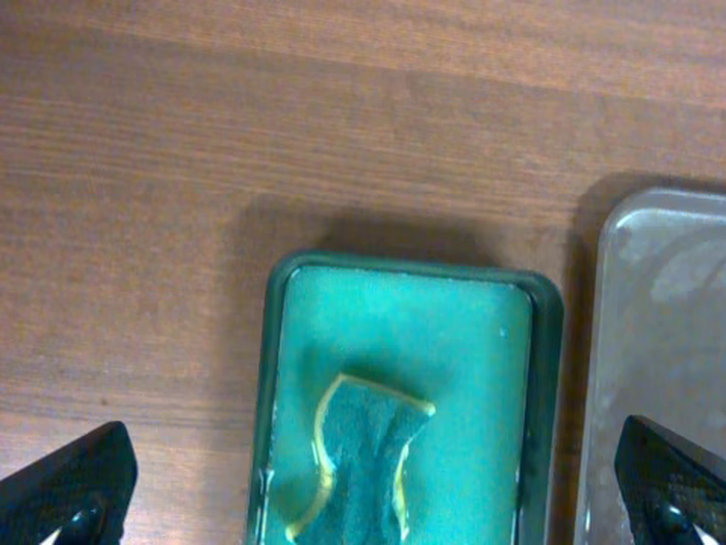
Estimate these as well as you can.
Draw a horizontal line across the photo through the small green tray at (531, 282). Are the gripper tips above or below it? below
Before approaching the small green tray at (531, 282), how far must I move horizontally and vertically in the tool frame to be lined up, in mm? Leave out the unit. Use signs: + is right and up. 101, -76
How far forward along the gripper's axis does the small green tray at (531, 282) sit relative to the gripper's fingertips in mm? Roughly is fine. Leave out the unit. 220
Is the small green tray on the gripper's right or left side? right
